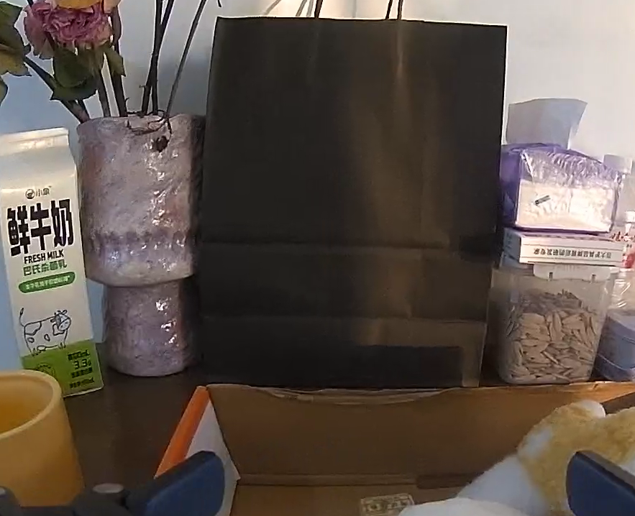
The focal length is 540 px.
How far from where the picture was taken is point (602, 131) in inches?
21.06

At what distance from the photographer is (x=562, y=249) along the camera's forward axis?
1.334 feet

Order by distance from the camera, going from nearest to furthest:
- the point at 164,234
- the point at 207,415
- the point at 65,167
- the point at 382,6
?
the point at 207,415, the point at 65,167, the point at 164,234, the point at 382,6

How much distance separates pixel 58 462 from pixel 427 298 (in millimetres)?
327

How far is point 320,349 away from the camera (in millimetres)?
477

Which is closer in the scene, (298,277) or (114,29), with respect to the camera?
(114,29)

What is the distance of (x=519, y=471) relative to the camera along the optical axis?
0.765 ft

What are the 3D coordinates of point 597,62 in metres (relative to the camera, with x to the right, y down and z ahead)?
(0.305, -0.232, 0.520)

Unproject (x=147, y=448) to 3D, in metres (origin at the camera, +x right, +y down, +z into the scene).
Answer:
(-0.131, 0.137, 0.368)

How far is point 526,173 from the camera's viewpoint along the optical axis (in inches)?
16.25

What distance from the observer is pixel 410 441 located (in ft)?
1.035

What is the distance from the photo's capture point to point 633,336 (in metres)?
0.445

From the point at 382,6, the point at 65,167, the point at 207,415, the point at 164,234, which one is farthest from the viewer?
the point at 382,6

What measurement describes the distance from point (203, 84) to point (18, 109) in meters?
0.244

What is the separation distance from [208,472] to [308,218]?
349mm

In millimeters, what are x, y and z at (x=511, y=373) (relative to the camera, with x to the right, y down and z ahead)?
(181, 107, 471)

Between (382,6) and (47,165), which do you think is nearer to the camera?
(47,165)

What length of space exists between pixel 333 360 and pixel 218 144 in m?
0.216

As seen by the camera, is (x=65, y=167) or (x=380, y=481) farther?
(x=65, y=167)

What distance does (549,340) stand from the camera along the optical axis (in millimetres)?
458

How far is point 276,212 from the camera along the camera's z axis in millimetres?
459

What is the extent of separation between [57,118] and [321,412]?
18.34 inches

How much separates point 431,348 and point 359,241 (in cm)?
11.7
